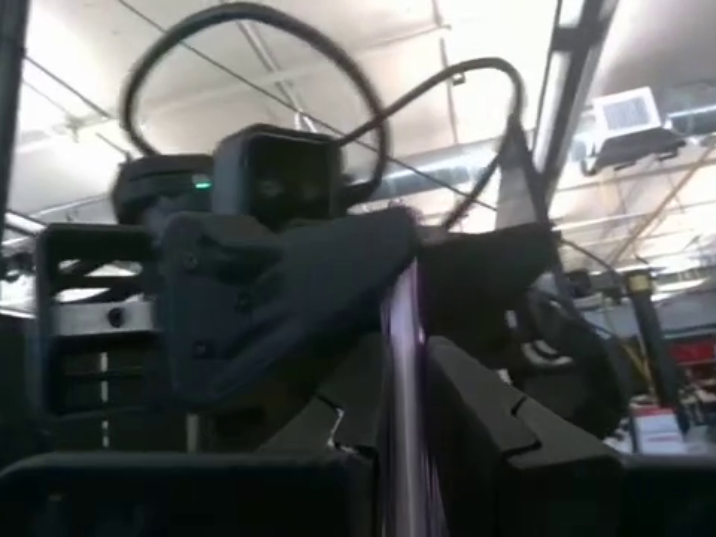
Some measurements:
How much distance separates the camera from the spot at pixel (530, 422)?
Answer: approx. 2.6 inches
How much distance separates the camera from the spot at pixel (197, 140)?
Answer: approx. 130.8 inches
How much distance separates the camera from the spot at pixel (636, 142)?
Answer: approx. 132.2 inches
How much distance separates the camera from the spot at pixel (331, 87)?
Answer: approx. 120.8 inches
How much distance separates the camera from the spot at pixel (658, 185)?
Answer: approx. 155.7 inches
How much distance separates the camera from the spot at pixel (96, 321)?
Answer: approx. 5.6 inches
